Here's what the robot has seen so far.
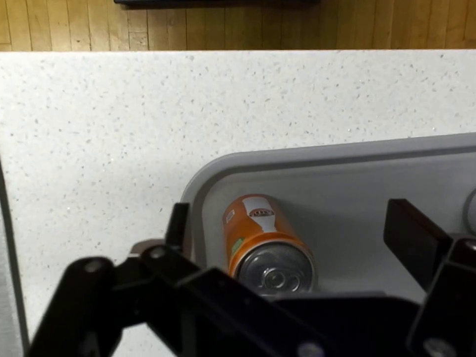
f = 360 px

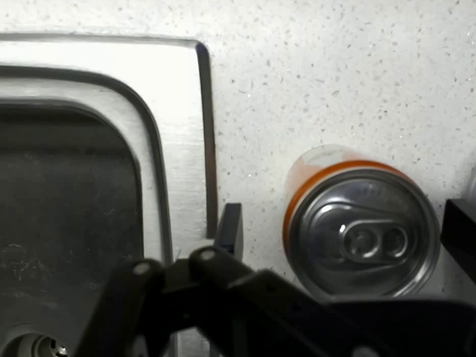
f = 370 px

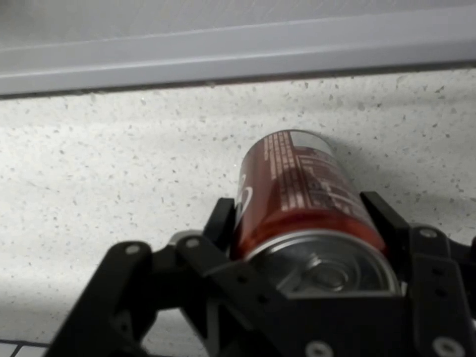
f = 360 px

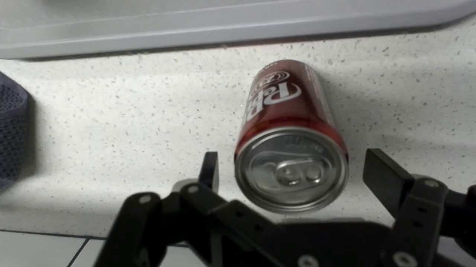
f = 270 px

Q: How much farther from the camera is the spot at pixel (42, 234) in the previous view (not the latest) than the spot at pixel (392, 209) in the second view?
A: 13.8 cm.
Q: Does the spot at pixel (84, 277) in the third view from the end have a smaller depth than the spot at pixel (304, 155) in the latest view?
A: No.
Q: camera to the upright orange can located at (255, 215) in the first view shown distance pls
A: 26.6 cm.
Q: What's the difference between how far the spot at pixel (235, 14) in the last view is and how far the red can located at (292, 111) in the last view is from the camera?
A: 5.9 cm.
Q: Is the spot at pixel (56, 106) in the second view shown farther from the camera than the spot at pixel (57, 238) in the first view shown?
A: No.
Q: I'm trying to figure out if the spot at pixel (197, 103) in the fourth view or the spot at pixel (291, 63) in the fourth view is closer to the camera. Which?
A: The spot at pixel (291, 63) in the fourth view.
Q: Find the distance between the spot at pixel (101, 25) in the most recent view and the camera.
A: 20.3 cm.
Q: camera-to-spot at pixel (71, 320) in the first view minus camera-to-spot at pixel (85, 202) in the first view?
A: -23.1 cm.
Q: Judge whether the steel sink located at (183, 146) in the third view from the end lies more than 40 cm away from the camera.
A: No.
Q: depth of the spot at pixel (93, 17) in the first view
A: 106.2 cm.
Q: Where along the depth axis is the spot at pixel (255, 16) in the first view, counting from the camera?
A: 110.9 cm.
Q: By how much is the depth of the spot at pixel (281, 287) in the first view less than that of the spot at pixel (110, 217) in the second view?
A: 16.0 cm.
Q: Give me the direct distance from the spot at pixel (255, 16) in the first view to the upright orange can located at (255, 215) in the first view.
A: 99.3 cm.
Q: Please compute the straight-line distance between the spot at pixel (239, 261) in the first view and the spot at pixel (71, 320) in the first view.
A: 14.9 cm.
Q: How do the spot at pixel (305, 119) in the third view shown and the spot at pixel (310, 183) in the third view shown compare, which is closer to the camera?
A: The spot at pixel (310, 183) in the third view shown.
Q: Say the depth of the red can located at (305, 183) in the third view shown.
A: 14.1 cm.
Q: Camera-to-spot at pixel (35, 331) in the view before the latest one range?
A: 32.6 cm.
